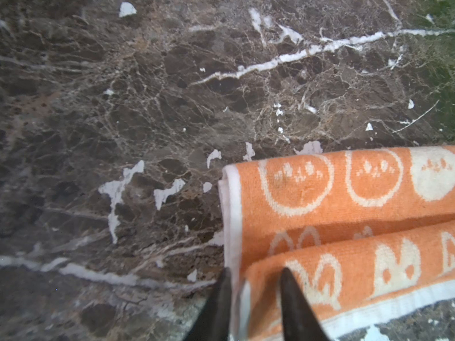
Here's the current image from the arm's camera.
Question: If I flick the orange bunny towel at x=301, y=201 sideways toward whichever left-or-right border of the image is closest, does it go left or right?
(A) left
(B) right
Answer: B

Question: To make the centring error on the orange bunny towel at x=301, y=201 worse, should the camera be rotated right or left?
(A) left
(B) right
Answer: A

